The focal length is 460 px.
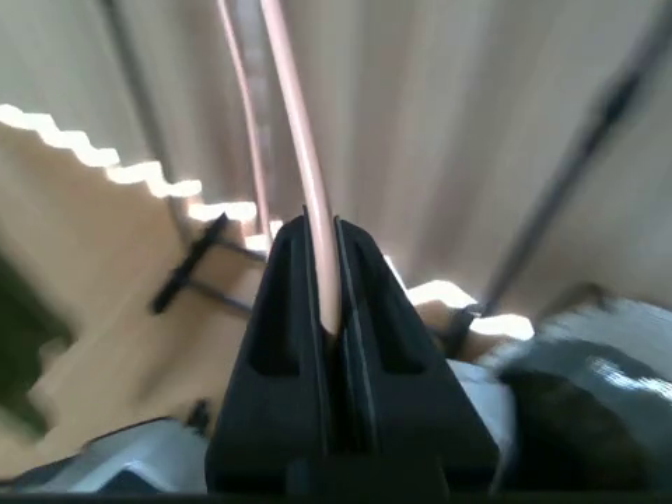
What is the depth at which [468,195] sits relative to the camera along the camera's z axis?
91.0 cm

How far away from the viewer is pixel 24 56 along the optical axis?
1048mm

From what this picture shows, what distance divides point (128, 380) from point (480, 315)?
2.924 feet

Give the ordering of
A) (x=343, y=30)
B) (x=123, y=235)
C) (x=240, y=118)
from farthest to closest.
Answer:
(x=123, y=235), (x=240, y=118), (x=343, y=30)

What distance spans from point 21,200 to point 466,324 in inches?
54.42

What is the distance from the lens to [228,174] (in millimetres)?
1142

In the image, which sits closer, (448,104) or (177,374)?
(448,104)

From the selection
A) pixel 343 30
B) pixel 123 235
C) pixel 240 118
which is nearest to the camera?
pixel 343 30

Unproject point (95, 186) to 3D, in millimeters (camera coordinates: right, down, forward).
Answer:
(-766, -209, 1377)

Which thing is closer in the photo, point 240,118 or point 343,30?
point 343,30

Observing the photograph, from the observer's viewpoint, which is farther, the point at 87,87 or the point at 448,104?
the point at 87,87

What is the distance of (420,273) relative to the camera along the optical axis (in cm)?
118.7

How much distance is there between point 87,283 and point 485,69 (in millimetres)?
1113

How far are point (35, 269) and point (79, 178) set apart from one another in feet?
1.09

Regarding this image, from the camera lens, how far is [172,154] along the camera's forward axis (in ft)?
3.87

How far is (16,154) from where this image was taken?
1.45m

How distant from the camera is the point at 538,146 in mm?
770

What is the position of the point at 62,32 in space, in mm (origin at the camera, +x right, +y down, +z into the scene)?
(-605, -486, 941)

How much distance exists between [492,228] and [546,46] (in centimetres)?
39.5

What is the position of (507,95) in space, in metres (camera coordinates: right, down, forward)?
(0.258, -0.237, 0.718)

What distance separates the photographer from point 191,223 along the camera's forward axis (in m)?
1.31

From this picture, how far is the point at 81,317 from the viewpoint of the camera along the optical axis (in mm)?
1167

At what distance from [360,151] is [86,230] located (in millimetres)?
895
